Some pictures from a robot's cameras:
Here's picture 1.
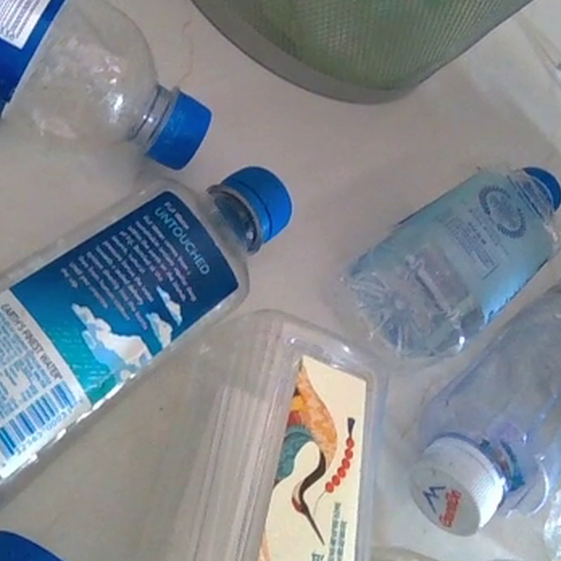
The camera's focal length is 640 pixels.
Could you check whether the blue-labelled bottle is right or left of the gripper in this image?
right
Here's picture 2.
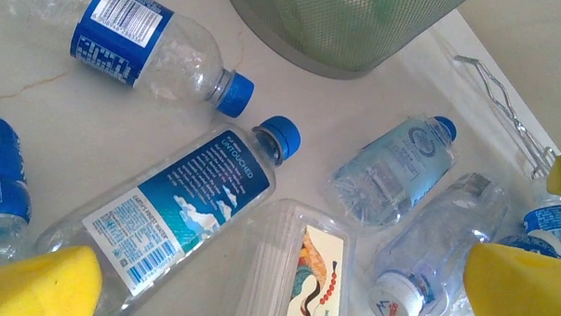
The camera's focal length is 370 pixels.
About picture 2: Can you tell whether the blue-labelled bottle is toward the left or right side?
right
